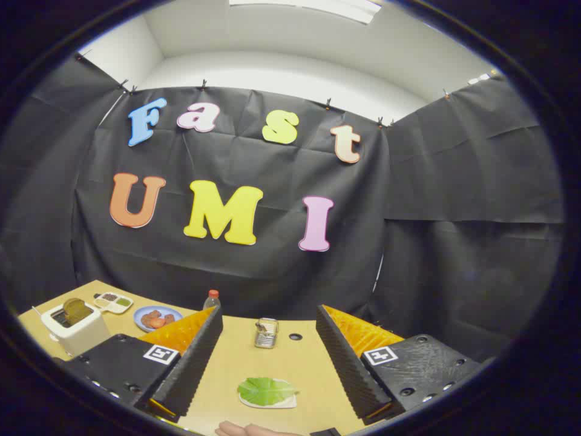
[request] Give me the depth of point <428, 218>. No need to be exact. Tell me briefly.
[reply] In this image, the depth of point <428, 218> is roughly 742 mm.
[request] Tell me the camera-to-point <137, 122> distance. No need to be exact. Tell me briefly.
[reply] The depth of point <137, 122> is 702 mm.
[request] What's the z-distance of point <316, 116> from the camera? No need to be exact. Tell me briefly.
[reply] Point <316, 116> sits 1013 mm from the camera.
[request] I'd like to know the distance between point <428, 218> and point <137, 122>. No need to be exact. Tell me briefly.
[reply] Taking depth into account, point <428, 218> and point <137, 122> are 1630 mm apart.
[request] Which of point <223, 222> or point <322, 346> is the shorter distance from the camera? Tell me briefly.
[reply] Out of point <223, 222> and point <322, 346>, closest to the camera is point <322, 346>.
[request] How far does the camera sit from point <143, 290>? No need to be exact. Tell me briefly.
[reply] The distance between the lens and point <143, 290> is 704 mm.
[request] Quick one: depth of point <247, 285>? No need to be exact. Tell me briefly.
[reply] The depth of point <247, 285> is 873 mm.
